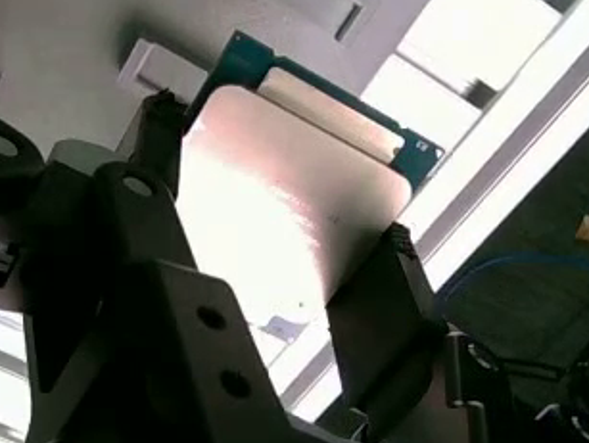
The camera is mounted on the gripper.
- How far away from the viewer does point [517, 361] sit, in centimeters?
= 145
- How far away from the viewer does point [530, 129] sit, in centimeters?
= 28
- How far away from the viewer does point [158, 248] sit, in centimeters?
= 10
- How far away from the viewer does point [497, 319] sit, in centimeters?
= 139
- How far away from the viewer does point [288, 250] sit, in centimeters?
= 16
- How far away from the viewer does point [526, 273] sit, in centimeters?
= 135
